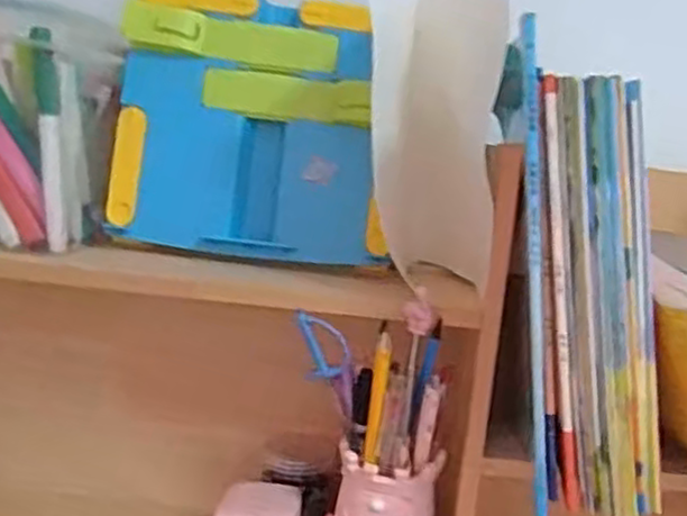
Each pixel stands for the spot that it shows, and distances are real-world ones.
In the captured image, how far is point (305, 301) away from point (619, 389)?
0.22m

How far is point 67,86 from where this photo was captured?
1.835 ft

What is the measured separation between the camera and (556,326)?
0.44m

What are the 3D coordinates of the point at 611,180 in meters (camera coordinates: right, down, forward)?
(0.149, -0.044, 0.423)

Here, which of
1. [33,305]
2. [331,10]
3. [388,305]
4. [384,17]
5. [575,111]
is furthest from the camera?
[33,305]

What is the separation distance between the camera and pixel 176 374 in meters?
0.70

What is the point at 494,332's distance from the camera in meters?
0.51

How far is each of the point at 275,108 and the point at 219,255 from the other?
119mm

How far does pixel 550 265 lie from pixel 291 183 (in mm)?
241

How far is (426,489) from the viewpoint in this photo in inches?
21.10

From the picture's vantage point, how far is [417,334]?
51.1 centimetres

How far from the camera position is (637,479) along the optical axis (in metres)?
0.44

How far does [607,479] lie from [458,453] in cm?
12.6

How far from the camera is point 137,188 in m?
0.61

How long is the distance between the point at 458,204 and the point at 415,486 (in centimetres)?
23.9

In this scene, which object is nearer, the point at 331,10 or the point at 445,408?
the point at 445,408

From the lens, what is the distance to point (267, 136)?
0.61 m

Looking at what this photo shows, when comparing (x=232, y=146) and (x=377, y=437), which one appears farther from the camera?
(x=232, y=146)

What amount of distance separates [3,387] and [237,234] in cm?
25.0

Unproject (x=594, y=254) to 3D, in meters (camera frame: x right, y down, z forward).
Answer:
(0.141, -0.002, 0.425)

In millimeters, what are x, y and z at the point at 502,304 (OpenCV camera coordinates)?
(106, 30, 510)

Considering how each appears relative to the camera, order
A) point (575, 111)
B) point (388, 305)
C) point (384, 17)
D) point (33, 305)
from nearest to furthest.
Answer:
1. point (575, 111)
2. point (384, 17)
3. point (388, 305)
4. point (33, 305)

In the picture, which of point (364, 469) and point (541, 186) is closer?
point (541, 186)
